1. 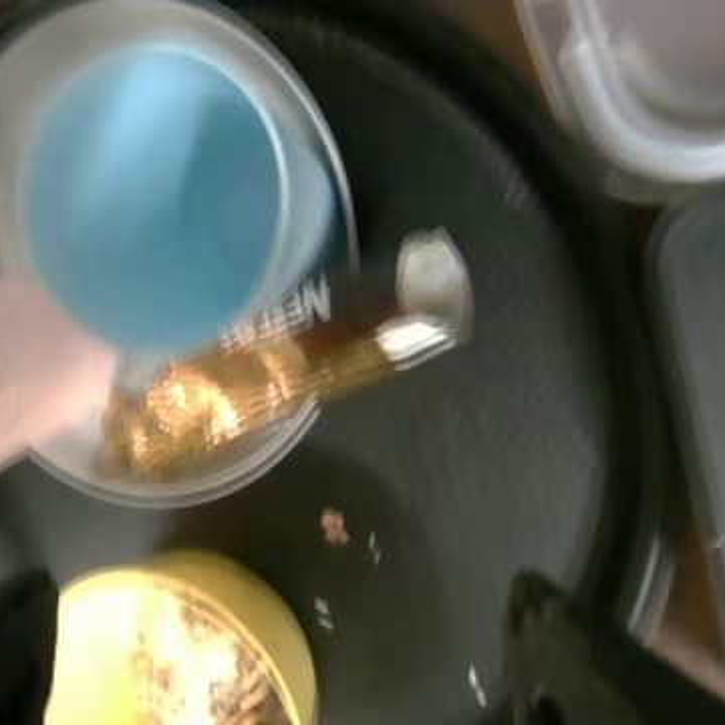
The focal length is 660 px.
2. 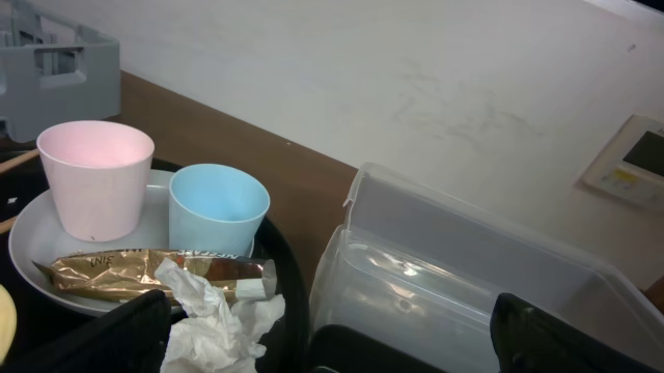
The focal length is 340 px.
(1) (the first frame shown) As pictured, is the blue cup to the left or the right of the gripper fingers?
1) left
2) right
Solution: 1
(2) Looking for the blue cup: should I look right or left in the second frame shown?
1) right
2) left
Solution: 2
